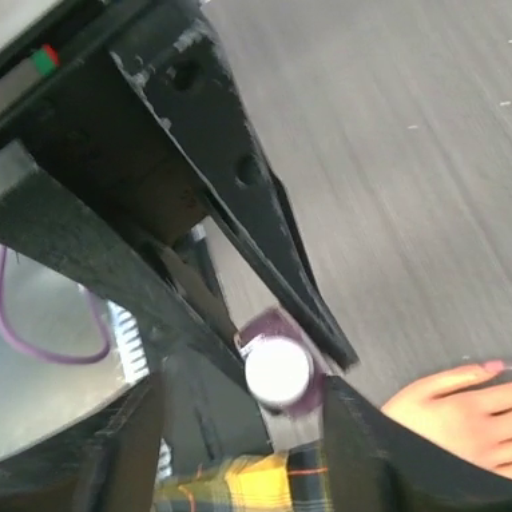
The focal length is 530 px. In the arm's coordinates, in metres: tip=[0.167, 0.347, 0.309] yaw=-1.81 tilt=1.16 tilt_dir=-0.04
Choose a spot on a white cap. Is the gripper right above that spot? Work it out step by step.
White cap: at (278, 366)
Spot straight below the gripper: (405, 426)
Gap right in the image ≈ 0.018 m (as if seen from straight overhead; perspective puts the point's pixel left of the landing spot)
Gap up in the image ≈ 0.001 m
Image right, in the arm's axes = (cos(yaw), sin(yaw)) = (cos(-1.81), sin(-1.81)) = (-0.237, -0.972)
Image up, in the arm's axes = (-sin(yaw), cos(yaw)) = (0.972, -0.237)
Move = gap right × image right + gap up × image up = 0.018 × (-0.237, -0.972) + 0.001 × (0.972, -0.237) = (-0.003, -0.018) m
Target = tip + move = (0.167, 0.347) + (-0.003, -0.018) = (0.164, 0.329) m
Distance to move = √((-0.003)² + (-0.018)²) = 0.018 m
Lined up (within 0.02 m)? 0.018 < 0.02, so yes
